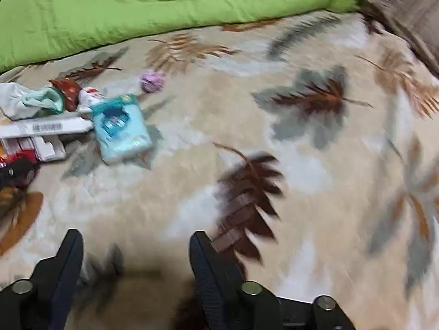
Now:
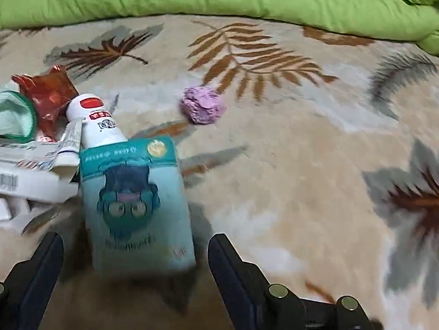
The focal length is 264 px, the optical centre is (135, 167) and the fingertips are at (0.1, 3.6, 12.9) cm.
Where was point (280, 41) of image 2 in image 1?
[203, 39]
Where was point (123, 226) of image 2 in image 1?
[114, 131]
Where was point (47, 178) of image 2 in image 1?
[77, 120]
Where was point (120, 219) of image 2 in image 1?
[113, 128]
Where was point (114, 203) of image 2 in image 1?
[109, 122]
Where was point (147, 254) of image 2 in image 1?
[127, 141]
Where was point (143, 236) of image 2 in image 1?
[124, 134]
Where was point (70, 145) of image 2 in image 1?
[85, 106]
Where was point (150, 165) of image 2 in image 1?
[123, 105]
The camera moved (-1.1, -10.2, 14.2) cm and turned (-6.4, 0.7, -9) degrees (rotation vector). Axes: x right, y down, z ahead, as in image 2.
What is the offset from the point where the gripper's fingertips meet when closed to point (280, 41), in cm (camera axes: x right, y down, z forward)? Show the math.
Same point in image 1: (203, 39)
Lens distortion: too large to triangulate
Depth by eye ≈ 23.0 cm
Right of the camera ≈ 15.6 cm
Down from the camera ≈ -13.6 cm
Offset = (right, down, depth) - fingertips = (15.6, -13.6, 23.0) - (0.1, 3.6, 12.9) = (15.5, -17.2, 10.1) cm
Would the fingertips close on that exact spot? no
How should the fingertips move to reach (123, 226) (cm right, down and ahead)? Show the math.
Same point in image 1: (114, 131)
Lens distortion: small
Corrected for the turn = (114, 131) rotated by (6.4, -0.7, 9) degrees = (119, 97)
Parallax in y = 97 - 226 = -129 px
Pixels from centre = 97 - 167 = -70 px
Depth = (focal length × move down - pixels from centre × move ahead) / parallax = (264 × (-10.2) - (-70) × 14.2) / (-129) = (-2692.8 - (-994)) / (-129) = -1698.8 / (-129) = 13.2 cm
Right of the camera = (x - centre x) × depth / focal length = (123 - 135) × 13.2 / 264 = -0.6 cm
Down from the camera = (y - centre y) × depth / focal length = (226 - 167) × 13.2 / 264 = 2.9 cm
Offset = (right, down, depth) - fingertips = (-0.6, 2.9, 13.2) - (0.1, 3.6, 12.9) = (-0.7, -0.7, 0.3) cm
Would the fingertips close on that exact spot? yes
